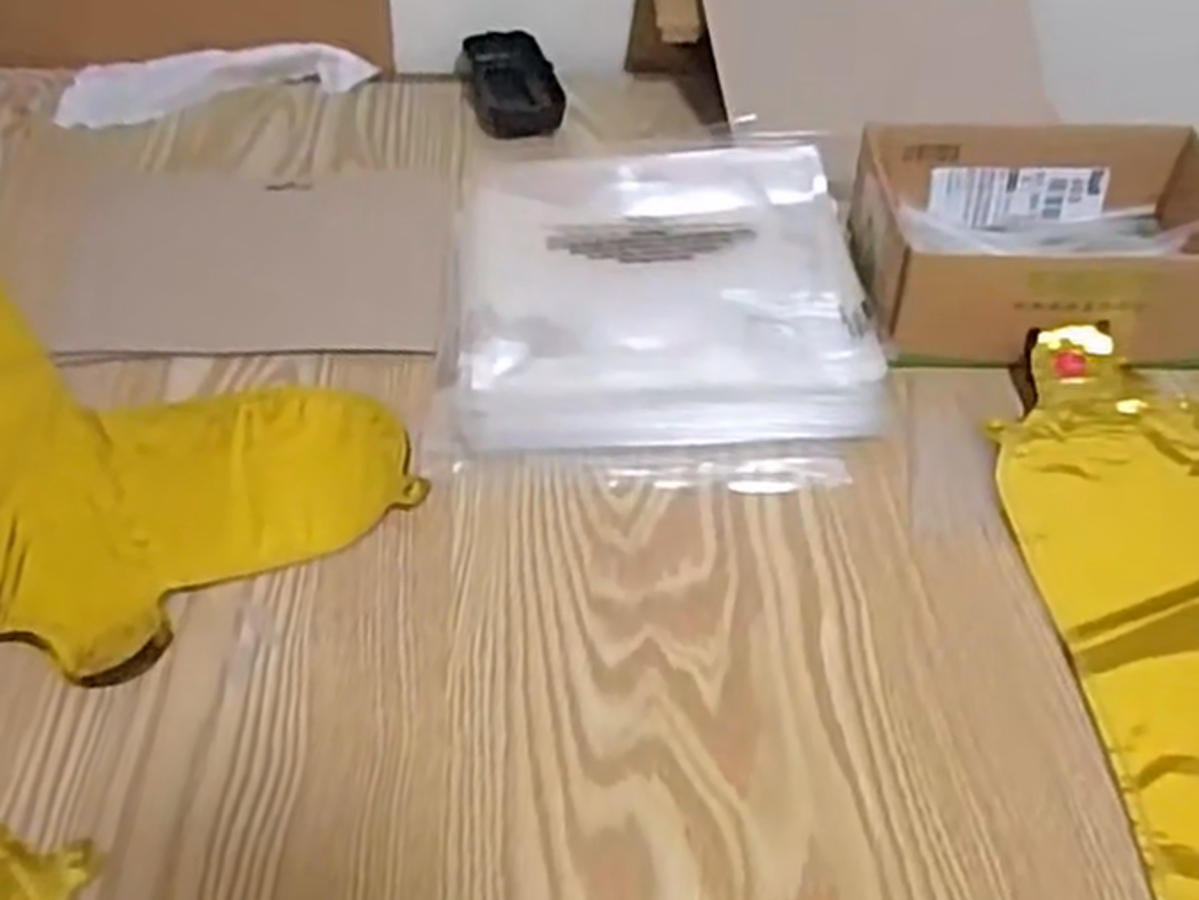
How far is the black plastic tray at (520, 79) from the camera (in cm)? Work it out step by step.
Edge pixels: (513, 30), (513, 139)
Actual span ≈ 7.4 cm
Apparent span = 139 - 30 = 109 px
Focal length ≈ 1190 px
Distance from the camera = focal length × actual span / apparent span = 1190 × 7.4 / 109 = 80.8 cm
